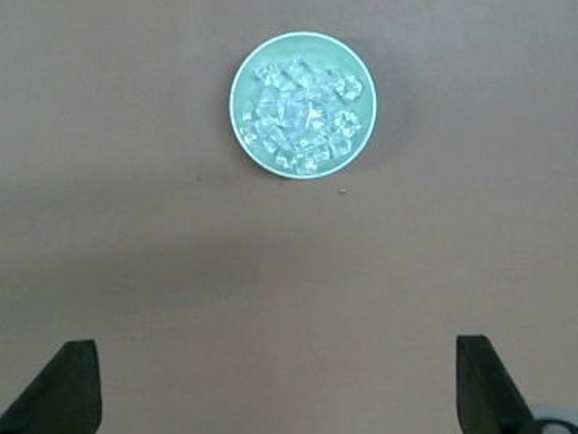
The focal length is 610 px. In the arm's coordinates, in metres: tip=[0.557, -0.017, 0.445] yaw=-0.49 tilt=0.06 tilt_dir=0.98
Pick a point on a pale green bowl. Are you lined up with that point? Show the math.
Pale green bowl: at (326, 54)
Spot straight below the gripper: (300, 165)
Gap right in the picture ≈ 0.026 m
Gap up in the picture ≈ 0.104 m
Picture right, in the arm's axes = (cos(yaw), sin(yaw)) = (cos(-0.49), sin(-0.49)) = (0.882, -0.471)
Picture up, in the arm's axes = (-sin(yaw), cos(yaw)) = (0.471, 0.882)
Move = gap right × picture right + gap up × picture up = 0.026 × (0.882, -0.471) + 0.104 × (0.471, 0.882) = (0.072, 0.079) m
Goal = tip + move = (0.557, -0.017) + (0.072, 0.079) = (0.629, 0.062) m
Length of the move = √(0.072² + 0.079²) = 0.107 m
Lined up (within 0.02 m)? 0.107 ≥ 0.02, so no
